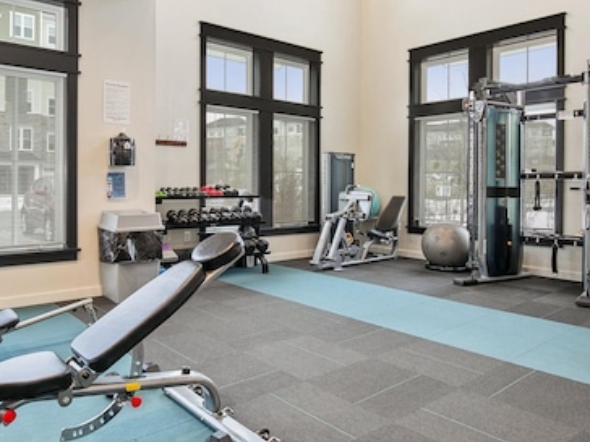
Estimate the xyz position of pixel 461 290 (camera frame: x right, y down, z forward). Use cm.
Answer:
(171, 70, 538)

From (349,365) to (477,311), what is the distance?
1839 mm

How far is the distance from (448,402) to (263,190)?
4610mm

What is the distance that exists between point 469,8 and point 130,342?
6.59m

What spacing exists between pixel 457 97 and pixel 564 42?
4.75 ft

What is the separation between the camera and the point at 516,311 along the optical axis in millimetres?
4563

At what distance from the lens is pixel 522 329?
403cm

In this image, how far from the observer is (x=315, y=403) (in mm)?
2630

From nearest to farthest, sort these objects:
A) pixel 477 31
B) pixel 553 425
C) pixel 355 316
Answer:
pixel 553 425, pixel 355 316, pixel 477 31

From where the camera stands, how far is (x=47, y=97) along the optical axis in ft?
14.6

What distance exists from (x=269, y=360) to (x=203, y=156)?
3551 mm

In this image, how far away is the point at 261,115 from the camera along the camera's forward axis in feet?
22.3

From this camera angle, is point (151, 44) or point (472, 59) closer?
point (151, 44)

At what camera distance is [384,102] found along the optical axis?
25.4 feet

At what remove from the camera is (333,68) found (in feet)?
25.1

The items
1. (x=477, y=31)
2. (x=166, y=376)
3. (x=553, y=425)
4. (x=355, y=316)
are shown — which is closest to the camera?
(x=166, y=376)

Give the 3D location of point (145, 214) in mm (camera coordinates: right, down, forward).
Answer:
(-1399, -69, 4619)

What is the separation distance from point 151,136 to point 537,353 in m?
3.85

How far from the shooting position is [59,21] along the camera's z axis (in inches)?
175

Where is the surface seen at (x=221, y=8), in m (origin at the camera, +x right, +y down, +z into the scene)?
(-0.96, -2.77, 6.33)

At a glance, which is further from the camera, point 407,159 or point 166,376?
point 407,159

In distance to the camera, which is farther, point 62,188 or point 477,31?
point 477,31

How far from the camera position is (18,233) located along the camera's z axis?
14.4 feet
